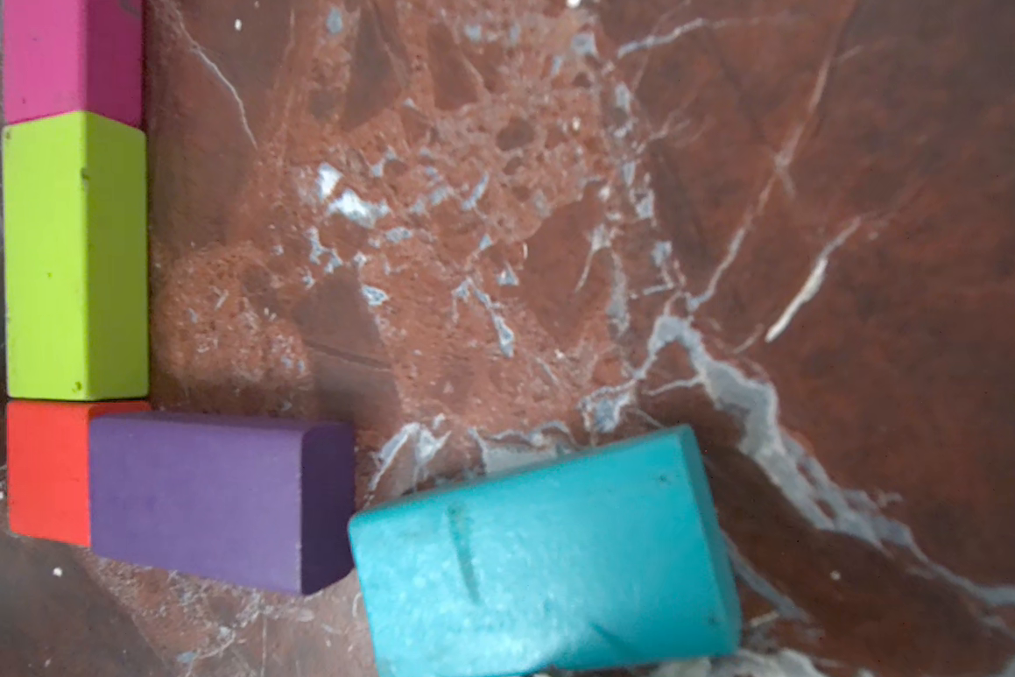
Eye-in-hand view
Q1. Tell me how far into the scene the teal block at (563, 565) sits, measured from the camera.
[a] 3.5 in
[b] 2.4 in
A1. a

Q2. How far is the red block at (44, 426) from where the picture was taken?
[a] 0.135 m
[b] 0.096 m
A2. a

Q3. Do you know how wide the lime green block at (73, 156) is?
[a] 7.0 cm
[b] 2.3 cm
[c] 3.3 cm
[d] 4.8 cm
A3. c

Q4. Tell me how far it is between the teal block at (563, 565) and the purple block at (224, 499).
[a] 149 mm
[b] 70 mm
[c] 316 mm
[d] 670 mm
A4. b

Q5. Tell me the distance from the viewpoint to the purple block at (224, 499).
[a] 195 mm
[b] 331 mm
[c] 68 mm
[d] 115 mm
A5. d

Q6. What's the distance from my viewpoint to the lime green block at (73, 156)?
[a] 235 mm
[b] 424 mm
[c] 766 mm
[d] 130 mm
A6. d

